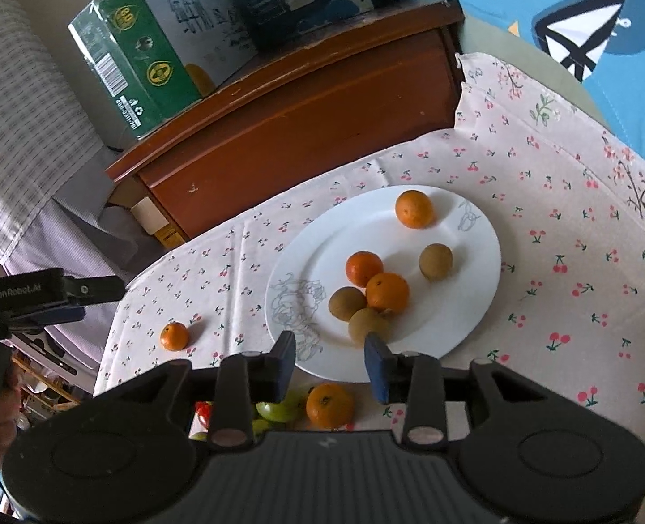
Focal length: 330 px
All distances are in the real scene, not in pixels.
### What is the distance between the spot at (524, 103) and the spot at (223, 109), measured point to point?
About 12.6in.

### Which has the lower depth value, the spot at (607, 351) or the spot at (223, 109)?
The spot at (607, 351).

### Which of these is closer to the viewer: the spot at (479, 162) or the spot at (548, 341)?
The spot at (548, 341).

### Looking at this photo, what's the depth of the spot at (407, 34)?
About 11.7in.

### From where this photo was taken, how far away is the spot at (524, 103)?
About 9.4in.

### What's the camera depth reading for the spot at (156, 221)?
About 23.6in.

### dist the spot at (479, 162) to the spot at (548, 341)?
About 8.7in.

